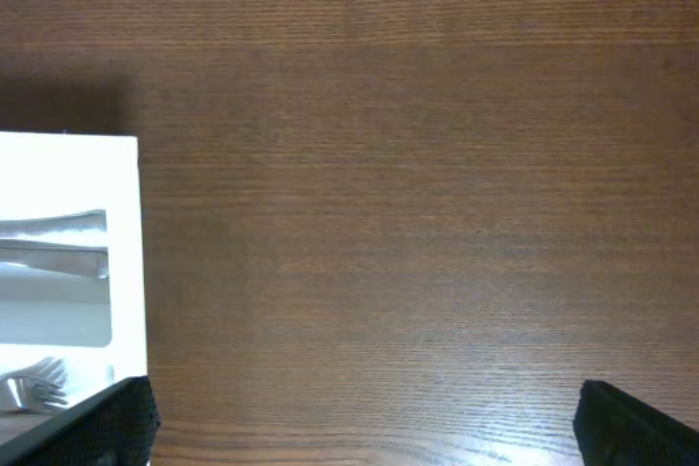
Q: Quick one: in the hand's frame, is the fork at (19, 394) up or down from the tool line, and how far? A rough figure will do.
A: It's 14 centimeters down in the gripper's frame.
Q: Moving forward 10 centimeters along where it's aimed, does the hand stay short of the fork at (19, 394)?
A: yes
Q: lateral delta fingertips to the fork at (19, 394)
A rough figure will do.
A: From here, 23 centimeters left.
